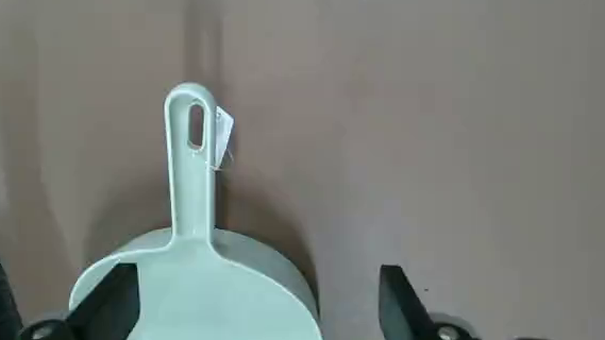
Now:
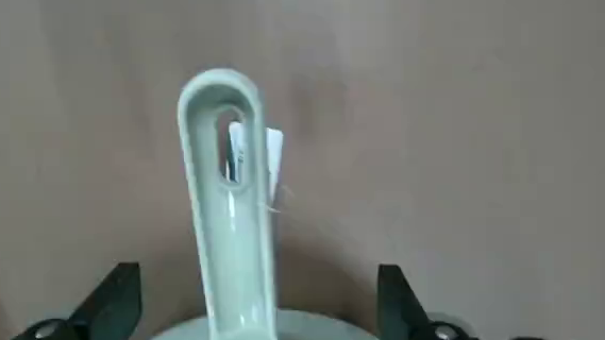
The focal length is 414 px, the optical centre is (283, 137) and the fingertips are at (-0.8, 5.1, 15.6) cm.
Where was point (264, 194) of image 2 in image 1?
[210, 159]
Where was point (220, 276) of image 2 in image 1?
[182, 201]
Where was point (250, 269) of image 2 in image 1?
[200, 200]
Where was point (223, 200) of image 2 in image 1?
[188, 157]
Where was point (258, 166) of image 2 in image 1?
[208, 144]
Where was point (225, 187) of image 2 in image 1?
[190, 150]
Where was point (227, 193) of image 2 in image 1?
[191, 154]
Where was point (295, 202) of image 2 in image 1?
[241, 164]
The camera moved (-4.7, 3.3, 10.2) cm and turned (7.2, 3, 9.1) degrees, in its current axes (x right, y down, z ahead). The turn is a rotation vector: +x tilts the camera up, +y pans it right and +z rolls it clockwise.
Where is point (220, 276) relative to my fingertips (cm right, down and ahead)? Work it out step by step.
Match in image 1: (182, 201)
Lens distortion: small
With the camera's turn undone = (182, 201) rotated by (-7.2, -3, -9.1) degrees = (172, 275)
Shift in x = 172 − 220 = -48 px
Pixels from centre = 172 − 283 = -111 px
Depth = (focal length × move right − pixels from centre × move ahead) ÷ shift = (414 × (-4.7) − (-111) × 10.2) ÷ (-48) = (-1945.8 − (-1132.2)) ÷ (-48) = -813.6 ÷ (-48) = 16.9 cm
Right of the camera = (x − centre x) × depth ÷ focal length = (220 − 283) × 16.9 ÷ 414 = -2.6 cm
Down from the camera = (y − centre y) × depth ÷ focal length = (276 − 137) × 16.9 ÷ 414 = 5.7 cm
Offset = (right, down, depth) − fingertips = (-2.6, 5.7, 16.9) − (-0.8, 5.1, 15.6) = (-1.8, 0.6, 1.3) cm
If I closed now, would that point be between the fingertips? maybe
